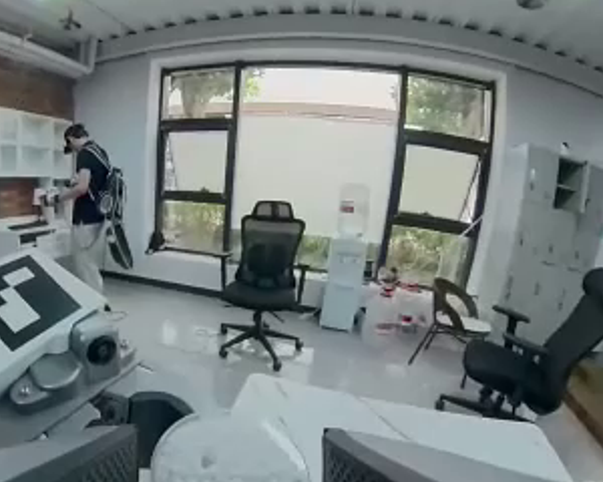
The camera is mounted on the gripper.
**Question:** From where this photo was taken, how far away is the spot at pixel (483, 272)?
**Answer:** About 2.79 m.

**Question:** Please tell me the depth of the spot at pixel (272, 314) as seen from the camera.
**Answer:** About 2.91 m.

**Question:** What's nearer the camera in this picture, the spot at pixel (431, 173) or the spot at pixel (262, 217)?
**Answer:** The spot at pixel (262, 217).

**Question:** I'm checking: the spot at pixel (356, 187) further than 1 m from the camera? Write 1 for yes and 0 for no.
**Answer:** 1

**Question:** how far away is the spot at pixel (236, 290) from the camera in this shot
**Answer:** About 2.12 m.

